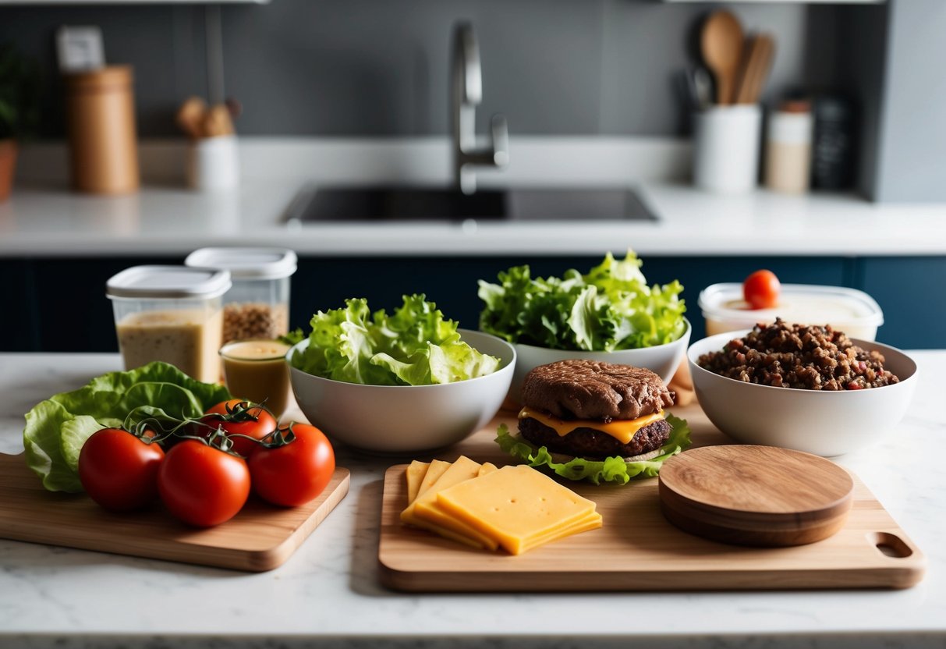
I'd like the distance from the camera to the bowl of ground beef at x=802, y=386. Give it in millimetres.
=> 1165 millimetres
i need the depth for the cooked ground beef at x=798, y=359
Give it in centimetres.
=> 117.8 centimetres
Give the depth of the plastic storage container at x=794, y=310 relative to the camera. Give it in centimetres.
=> 138.1 centimetres
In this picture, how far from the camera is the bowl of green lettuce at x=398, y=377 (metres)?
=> 1.172 metres
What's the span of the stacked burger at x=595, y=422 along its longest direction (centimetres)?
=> 13.7 centimetres
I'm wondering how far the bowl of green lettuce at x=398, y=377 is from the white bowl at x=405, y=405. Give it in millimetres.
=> 25 millimetres
